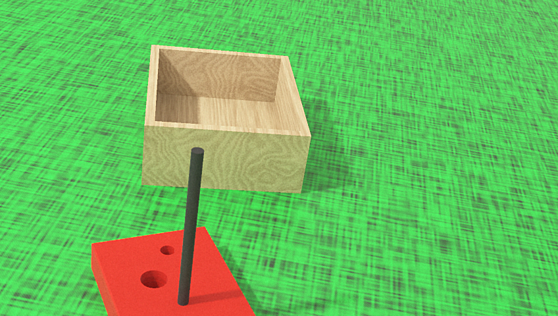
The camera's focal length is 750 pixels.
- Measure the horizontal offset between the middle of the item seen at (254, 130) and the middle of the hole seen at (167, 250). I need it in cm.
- approximately 11 centimeters
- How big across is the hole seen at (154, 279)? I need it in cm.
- approximately 1 centimeter
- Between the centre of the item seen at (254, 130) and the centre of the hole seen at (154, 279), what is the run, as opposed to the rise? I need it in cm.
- approximately 13 centimeters
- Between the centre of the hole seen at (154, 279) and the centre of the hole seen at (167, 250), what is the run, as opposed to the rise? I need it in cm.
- approximately 2 centimeters
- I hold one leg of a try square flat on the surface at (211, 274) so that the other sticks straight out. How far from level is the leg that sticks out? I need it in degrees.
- approximately 90°
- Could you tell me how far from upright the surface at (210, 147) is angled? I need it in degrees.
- approximately 0°
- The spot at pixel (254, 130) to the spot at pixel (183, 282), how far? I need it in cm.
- approximately 10 centimeters
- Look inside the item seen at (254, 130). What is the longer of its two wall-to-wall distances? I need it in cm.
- approximately 8 centimeters
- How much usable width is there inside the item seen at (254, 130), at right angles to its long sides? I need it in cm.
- approximately 7 centimeters
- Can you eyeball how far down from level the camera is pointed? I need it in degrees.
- approximately 31°
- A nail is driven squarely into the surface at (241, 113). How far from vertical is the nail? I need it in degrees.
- approximately 0°
